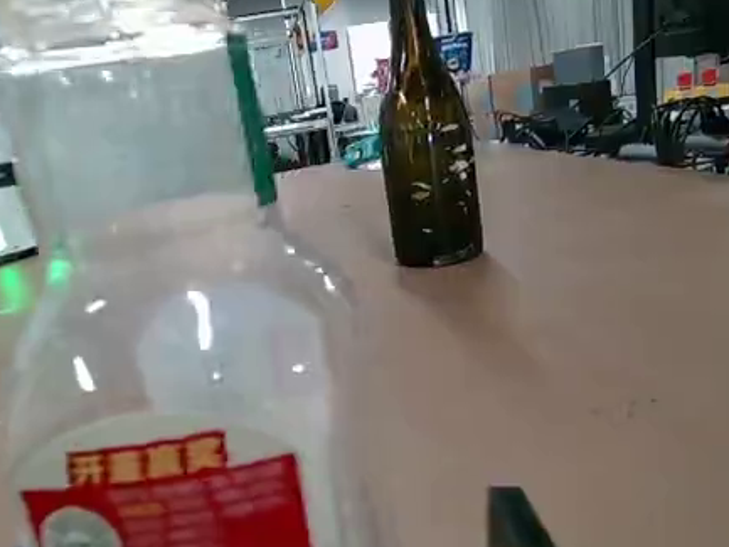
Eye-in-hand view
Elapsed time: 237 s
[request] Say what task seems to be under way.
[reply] The robot seems to be handling or approaching bottles on a tabletop.
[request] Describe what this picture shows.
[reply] A clear bottle with a red label stands close to the camera on a brownish-pink tabletop, with a dark brown bottle behind it and cables and equipment in the background.
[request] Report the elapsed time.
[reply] 237 s
[request] Are my fingertips within 0.04 metres of the red-printed label at <174, 544>? (yes/no)
[reply] no
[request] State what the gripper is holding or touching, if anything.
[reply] It isn't clear that the gripper is holding anything, though a clear bottle is very close to the camera.
